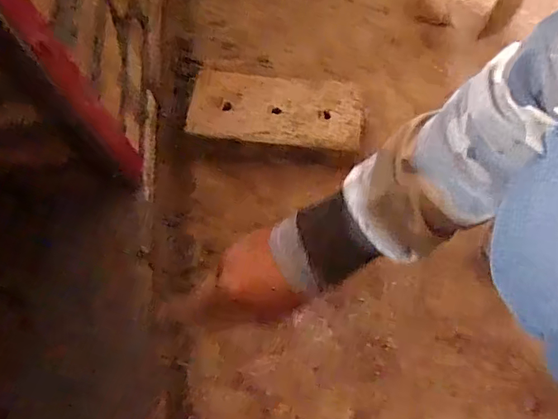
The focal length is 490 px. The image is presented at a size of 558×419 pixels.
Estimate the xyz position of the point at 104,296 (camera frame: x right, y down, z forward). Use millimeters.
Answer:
(-213, 107, 609)

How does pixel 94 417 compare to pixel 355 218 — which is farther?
pixel 94 417

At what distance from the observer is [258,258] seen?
1.445 ft

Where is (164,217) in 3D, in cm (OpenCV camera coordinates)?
(-14.8, 1.0, 63.9)

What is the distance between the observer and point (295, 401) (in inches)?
21.93

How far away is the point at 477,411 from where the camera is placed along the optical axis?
52.4cm

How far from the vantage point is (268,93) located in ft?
2.191

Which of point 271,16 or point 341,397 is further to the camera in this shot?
point 271,16

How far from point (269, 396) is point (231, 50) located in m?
0.529

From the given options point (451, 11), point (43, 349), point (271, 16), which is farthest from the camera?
point (271, 16)

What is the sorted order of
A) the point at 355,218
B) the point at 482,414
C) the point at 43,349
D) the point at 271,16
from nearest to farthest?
1. the point at 355,218
2. the point at 482,414
3. the point at 43,349
4. the point at 271,16

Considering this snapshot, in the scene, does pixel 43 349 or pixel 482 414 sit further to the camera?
pixel 43 349

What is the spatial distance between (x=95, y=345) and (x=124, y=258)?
106 mm

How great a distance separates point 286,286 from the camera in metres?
0.427

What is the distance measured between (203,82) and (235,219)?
21.0 cm

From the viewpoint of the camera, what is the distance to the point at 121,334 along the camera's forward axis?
0.593 metres

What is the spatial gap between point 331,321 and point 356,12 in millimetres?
519

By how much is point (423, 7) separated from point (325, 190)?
13.12 inches

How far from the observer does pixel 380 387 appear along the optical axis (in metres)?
0.552

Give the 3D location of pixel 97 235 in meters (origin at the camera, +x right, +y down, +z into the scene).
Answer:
(-0.225, 0.032, 0.621)

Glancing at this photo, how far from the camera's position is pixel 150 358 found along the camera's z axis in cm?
57.9

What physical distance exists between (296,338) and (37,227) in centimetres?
34.6

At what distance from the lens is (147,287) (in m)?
0.608
